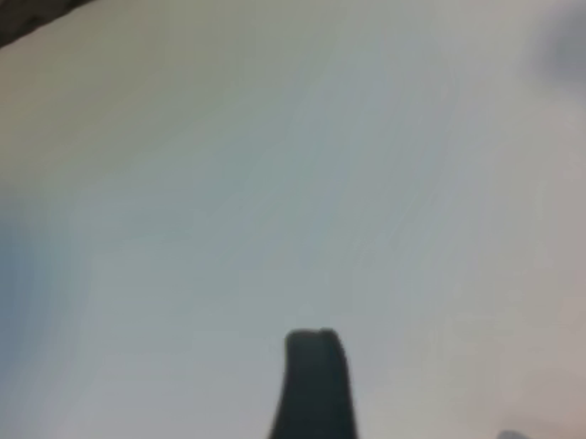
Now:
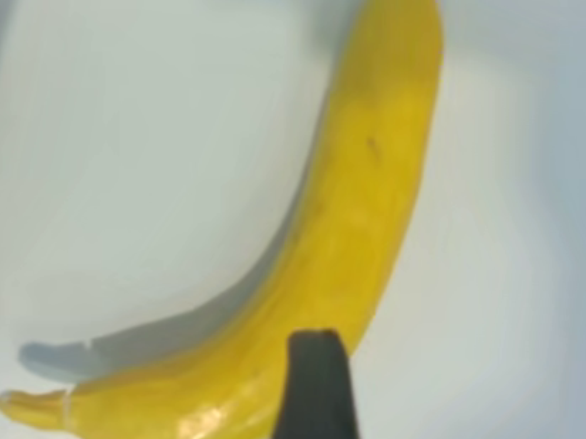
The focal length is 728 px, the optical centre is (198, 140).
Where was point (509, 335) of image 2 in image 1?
out of view
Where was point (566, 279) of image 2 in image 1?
out of view
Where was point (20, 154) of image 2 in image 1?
[496, 262]
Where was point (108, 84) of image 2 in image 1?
out of view
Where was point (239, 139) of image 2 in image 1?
out of view
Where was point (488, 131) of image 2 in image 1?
out of view
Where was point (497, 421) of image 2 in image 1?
out of view
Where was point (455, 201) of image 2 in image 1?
out of view
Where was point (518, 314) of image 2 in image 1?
out of view
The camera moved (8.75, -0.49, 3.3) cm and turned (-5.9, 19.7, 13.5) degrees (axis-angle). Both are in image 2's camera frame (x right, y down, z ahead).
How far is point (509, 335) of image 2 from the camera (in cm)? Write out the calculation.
Match in image 1: out of view, so can't triangulate
Estimated depth ~ 27.9 cm
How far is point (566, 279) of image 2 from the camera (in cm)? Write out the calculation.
Match in image 1: out of view, so can't triangulate
Estimated depth ~ 28.0 cm
